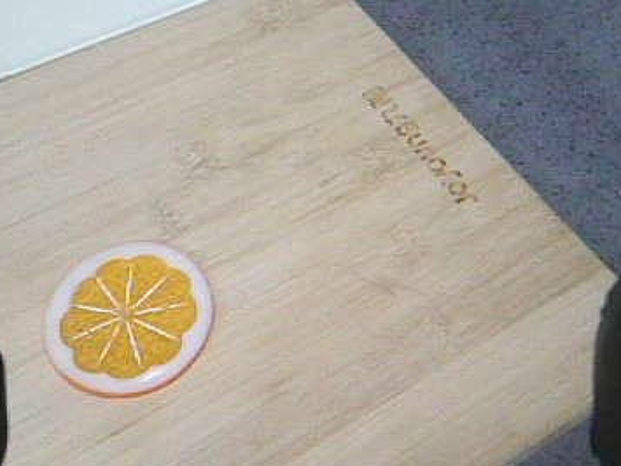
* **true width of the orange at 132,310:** 6 cm
